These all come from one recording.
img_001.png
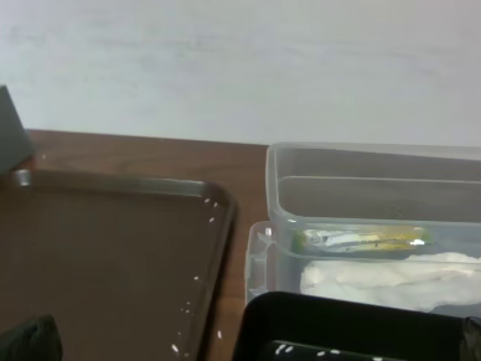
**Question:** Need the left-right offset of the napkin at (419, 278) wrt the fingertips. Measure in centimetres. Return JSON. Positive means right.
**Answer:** {"right_cm": 13.7}

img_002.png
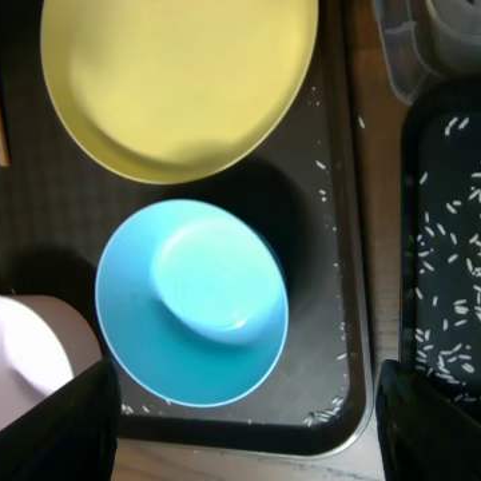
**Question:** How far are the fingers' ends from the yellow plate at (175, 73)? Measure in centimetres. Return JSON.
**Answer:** {"answer_cm": 23.2}

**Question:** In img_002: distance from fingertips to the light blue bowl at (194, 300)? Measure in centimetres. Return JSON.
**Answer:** {"answer_cm": 20.0}

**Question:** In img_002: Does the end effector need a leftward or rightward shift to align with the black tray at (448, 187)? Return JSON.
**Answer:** {"answer": "right"}

